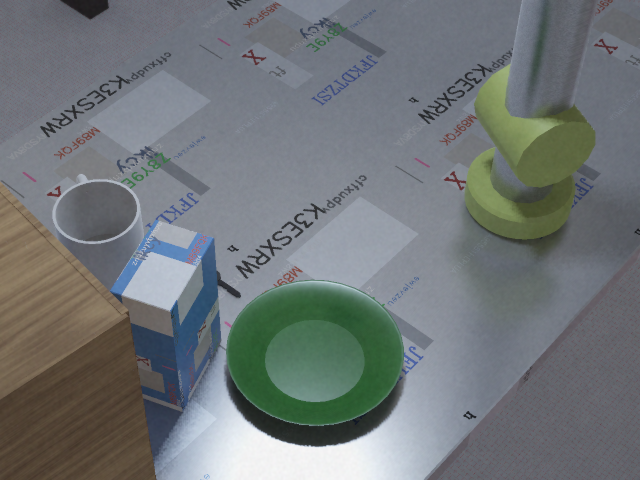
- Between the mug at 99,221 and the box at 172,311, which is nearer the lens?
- the box
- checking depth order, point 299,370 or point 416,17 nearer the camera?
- point 299,370
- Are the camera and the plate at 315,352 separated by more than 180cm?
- no
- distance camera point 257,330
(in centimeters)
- 121cm
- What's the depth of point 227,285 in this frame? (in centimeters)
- 126cm
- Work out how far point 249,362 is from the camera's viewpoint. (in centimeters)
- 119cm
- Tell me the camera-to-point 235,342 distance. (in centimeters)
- 119cm
